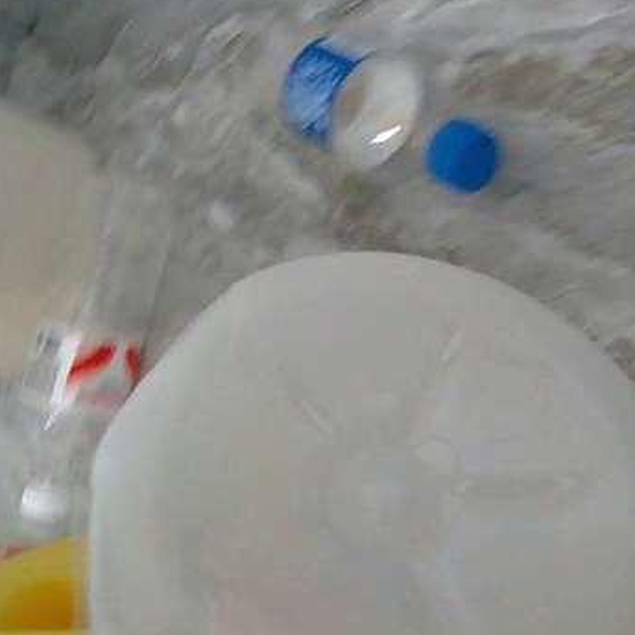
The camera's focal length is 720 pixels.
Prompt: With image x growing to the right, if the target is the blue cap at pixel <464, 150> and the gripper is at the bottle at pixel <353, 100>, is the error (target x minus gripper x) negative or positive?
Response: positive

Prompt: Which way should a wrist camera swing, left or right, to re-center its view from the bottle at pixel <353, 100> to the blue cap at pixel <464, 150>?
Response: right

